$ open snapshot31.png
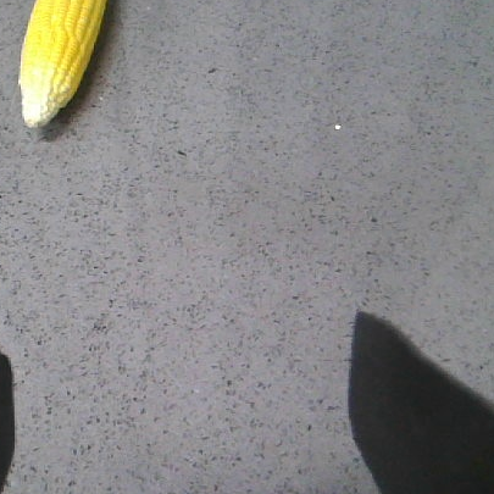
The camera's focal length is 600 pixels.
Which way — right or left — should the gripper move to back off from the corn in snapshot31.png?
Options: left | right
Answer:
right
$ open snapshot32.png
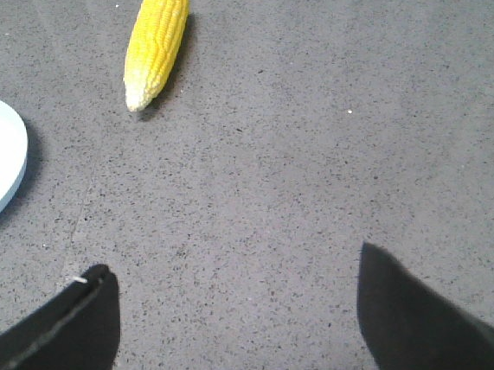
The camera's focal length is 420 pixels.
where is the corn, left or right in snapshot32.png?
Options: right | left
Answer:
left
